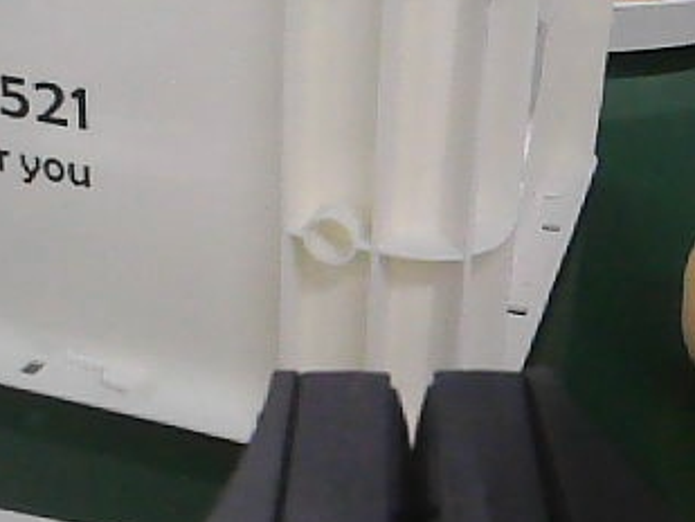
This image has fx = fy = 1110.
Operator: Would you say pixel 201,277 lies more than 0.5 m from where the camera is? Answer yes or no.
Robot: no
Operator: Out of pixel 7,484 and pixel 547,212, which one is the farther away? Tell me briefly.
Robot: Between pixel 7,484 and pixel 547,212, the more distant from the lens is pixel 547,212.
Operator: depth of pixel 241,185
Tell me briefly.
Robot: The z-distance from the camera to pixel 241,185 is 0.342 m.
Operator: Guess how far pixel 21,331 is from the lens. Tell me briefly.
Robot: From the lens, pixel 21,331 is about 0.397 m away.
